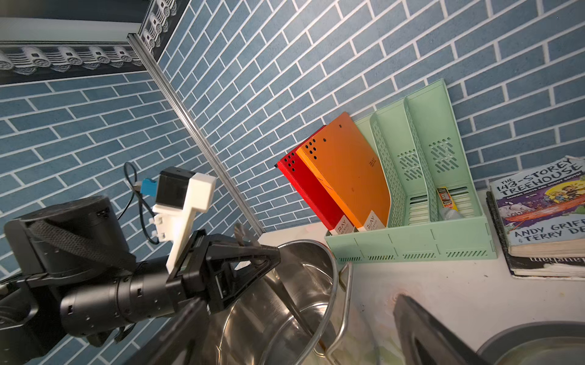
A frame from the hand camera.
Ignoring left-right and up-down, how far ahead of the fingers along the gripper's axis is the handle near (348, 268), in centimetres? Roughly 14.8 centimetres.
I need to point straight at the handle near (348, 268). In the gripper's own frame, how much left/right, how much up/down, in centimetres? It's 7.2 centimetres to the right and 13.0 centimetres down in the gripper's frame.
